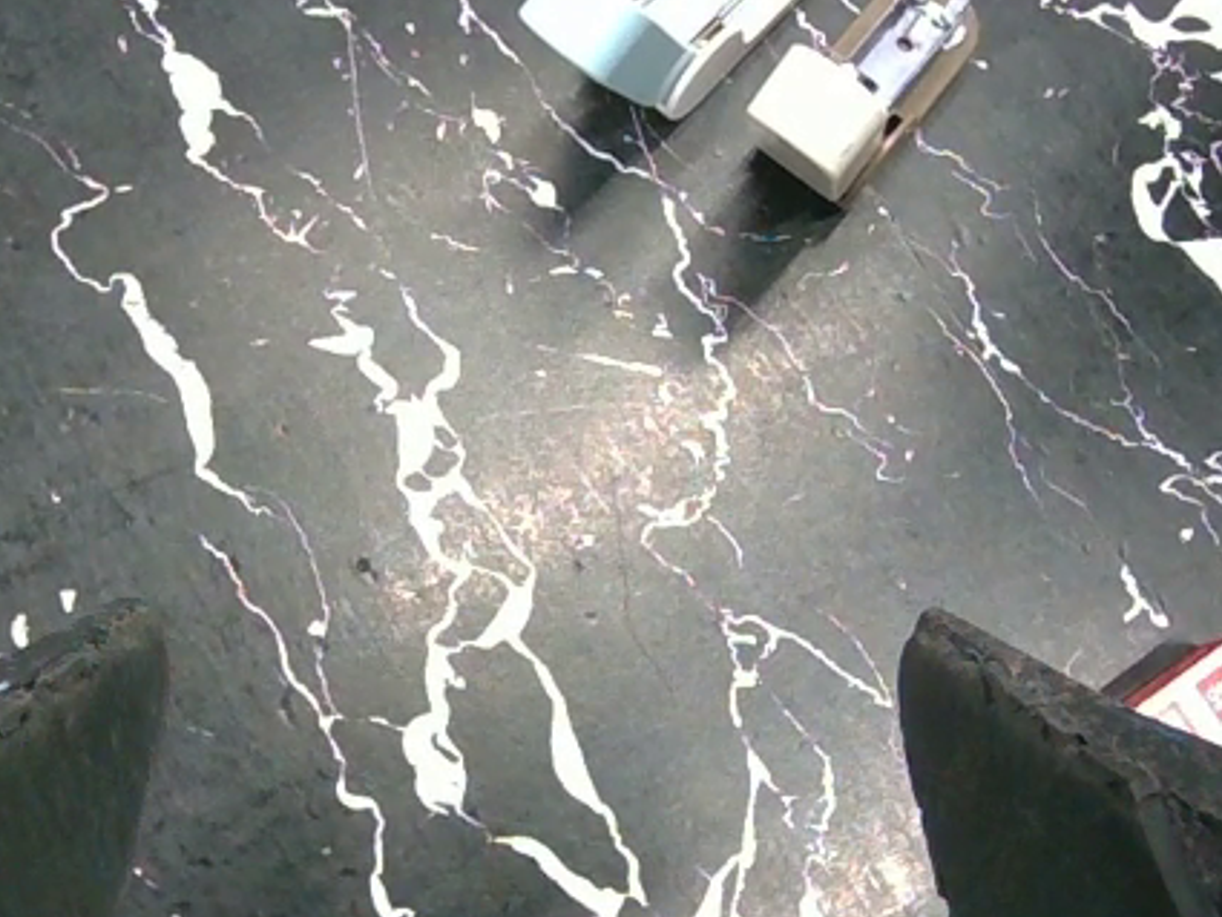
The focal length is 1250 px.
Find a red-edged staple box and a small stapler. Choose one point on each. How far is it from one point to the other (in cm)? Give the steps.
Red-edged staple box: at (1211, 694), depth ~ 25.8 cm
Small stapler: at (838, 104), depth ~ 22.0 cm
Offset across the image ~ 14.1 cm
Depth offset = 25.8 - 22.0 = 3.8 cm
Total distance = sqrt(offset across the image**2 + depth offset**2) = sqrt(14.1**2 + 3.8**2) = 14.6 cm
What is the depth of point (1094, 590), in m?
0.28
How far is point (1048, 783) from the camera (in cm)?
10.5
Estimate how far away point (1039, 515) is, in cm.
28.0
